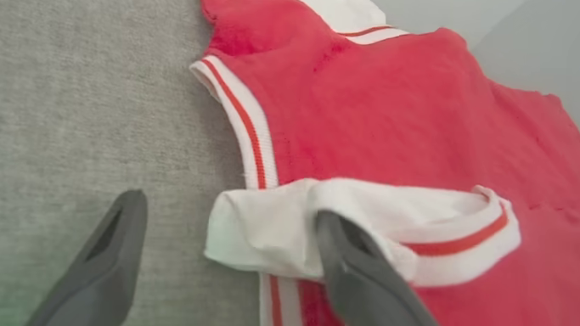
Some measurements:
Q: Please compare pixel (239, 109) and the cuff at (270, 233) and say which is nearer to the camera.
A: the cuff at (270, 233)
